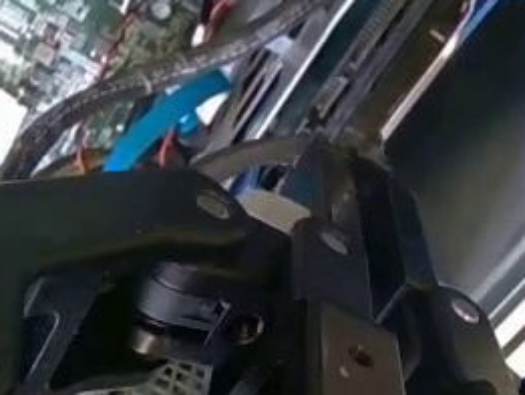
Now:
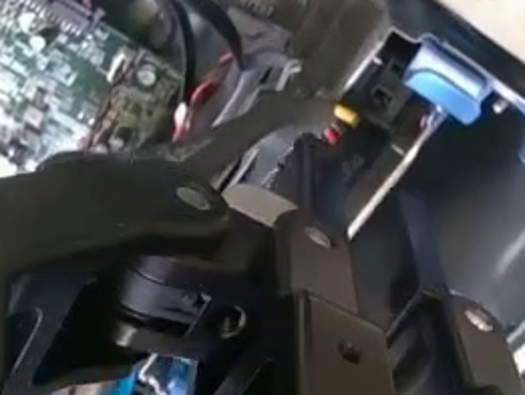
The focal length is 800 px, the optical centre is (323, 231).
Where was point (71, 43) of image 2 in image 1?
out of view
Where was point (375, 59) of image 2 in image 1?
out of view
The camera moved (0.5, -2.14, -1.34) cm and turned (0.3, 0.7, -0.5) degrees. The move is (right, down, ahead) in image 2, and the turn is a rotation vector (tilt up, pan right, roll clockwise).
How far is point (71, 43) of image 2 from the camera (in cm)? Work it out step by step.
Match in image 1: out of view, so can't triangulate
Depth by eye: about 30.2 cm
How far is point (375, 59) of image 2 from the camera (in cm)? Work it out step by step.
Match in image 1: out of view, so can't triangulate
Depth by eye: about 16.6 cm
